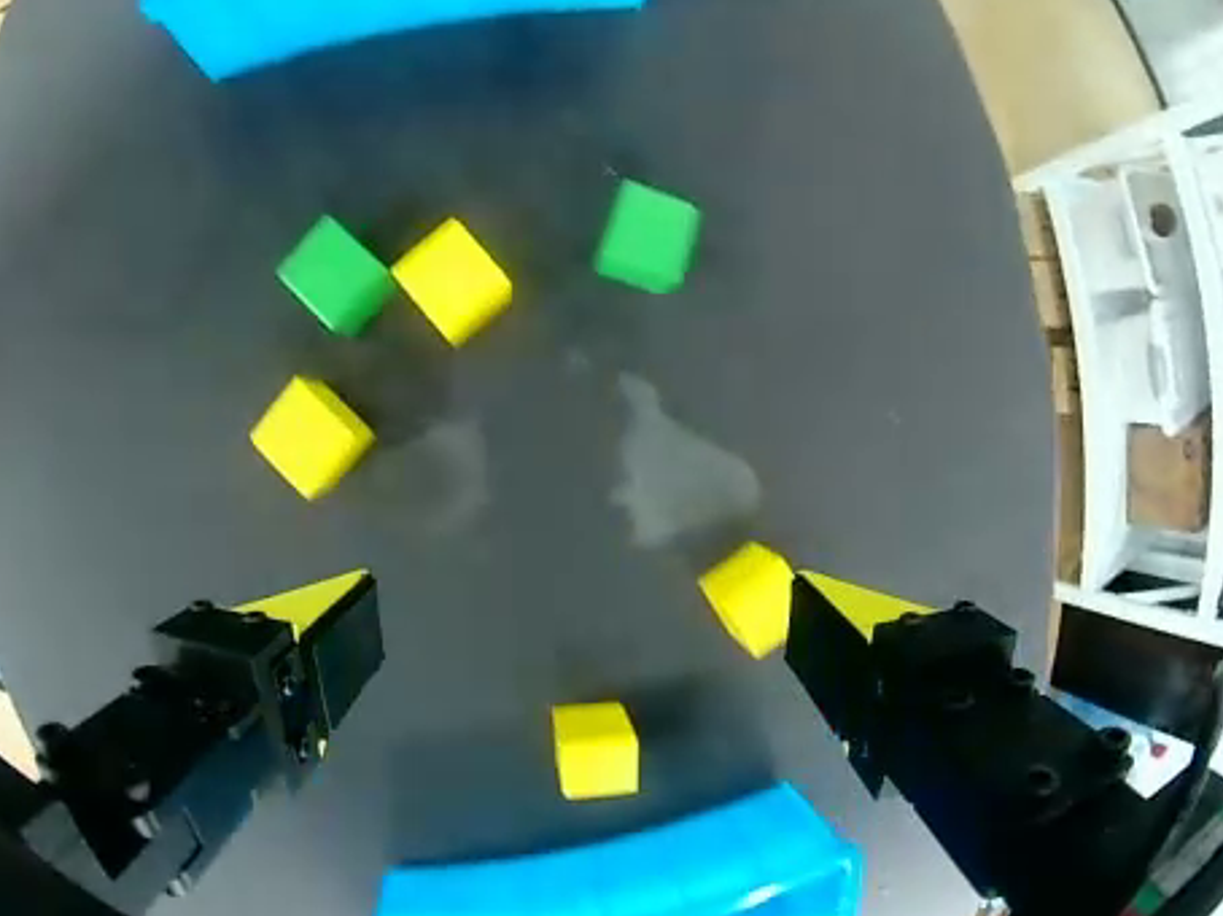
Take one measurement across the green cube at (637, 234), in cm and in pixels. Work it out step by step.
Real span ≈ 3.2 cm
Edge pixels: (606, 224), (690, 252)
Apparent span = sqrt((690 - 606)^2 + (252 - 224)^2) = 89 px
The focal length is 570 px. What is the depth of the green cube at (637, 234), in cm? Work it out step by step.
Depth = focal length * real span / apparent span = 570 * 3.2 / 89 = 20.5 cm
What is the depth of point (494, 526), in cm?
21.4
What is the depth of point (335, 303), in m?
0.18
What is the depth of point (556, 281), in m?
0.22
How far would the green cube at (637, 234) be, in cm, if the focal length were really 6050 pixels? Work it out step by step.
Depth = focal length * real span / apparent span = 6050 * 3.2 / 89 = 217.5 cm
